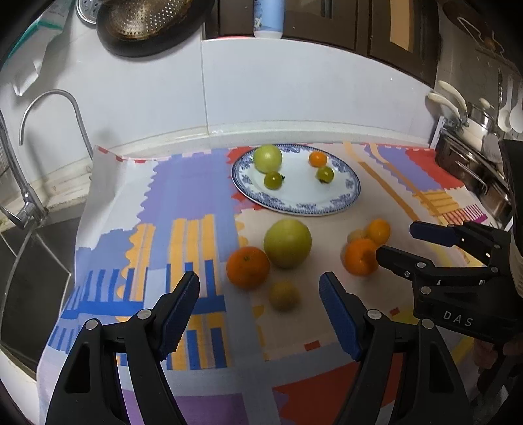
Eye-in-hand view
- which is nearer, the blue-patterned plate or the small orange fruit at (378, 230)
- the small orange fruit
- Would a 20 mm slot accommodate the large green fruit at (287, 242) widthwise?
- no
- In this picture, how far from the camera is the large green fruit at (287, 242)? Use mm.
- 187 mm
